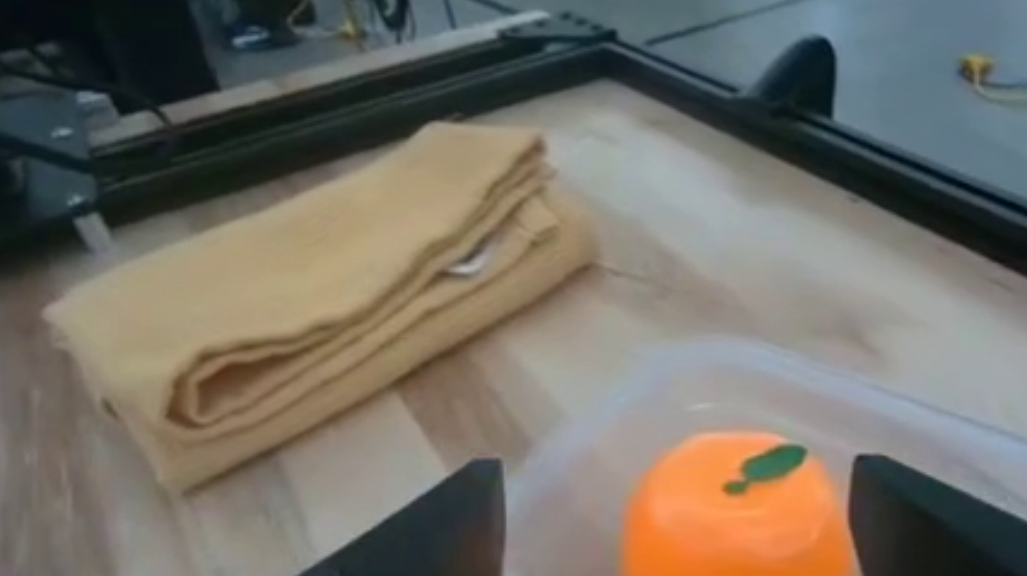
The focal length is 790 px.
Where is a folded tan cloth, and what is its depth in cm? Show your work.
Pixel: (326, 285)
Opposite edges: (99, 406), (550, 175)
Apparent span = √((550 − 99)² + (406 − 175)²) = 507 px
True span ≈ 18.0 cm
Depth = focal length × true span ÷ apparent span = 790 × 18.0 ÷ 507 = 28.0 cm
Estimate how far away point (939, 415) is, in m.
0.250
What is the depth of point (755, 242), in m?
0.341
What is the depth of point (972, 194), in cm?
32.3
